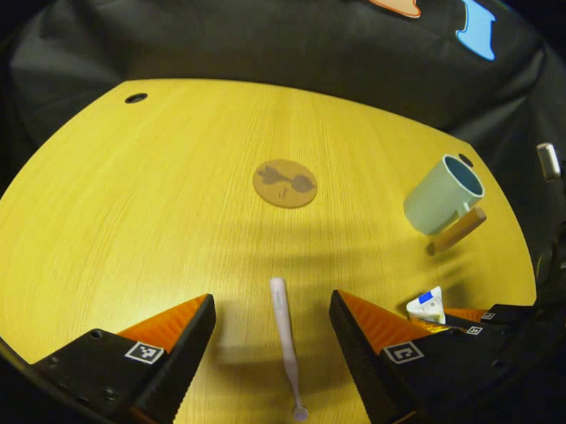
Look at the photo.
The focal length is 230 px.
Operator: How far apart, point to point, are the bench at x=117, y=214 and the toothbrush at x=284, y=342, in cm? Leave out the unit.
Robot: 23.3
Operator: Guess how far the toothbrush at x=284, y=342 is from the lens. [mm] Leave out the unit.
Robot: 165
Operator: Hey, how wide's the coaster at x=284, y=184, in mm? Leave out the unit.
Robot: 86
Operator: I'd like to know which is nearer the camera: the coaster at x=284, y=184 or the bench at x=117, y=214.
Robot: bench
